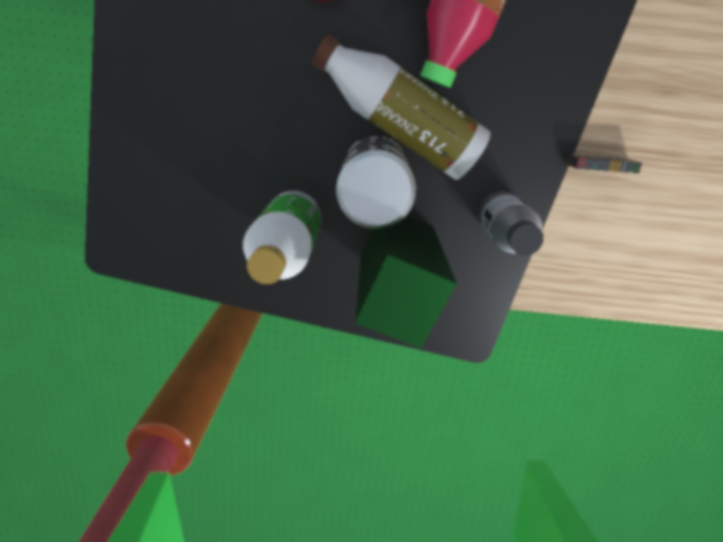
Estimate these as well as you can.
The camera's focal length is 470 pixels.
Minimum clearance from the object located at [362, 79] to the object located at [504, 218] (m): 0.047
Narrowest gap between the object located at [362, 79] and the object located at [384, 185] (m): 0.005
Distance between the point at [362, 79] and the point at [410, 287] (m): 0.194
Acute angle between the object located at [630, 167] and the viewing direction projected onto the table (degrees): 90
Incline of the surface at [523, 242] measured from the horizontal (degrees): 0
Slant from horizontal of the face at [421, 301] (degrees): 0
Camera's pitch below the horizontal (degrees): 68
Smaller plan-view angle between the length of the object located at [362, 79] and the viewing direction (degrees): 61
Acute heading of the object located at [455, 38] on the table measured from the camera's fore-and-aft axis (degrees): 17
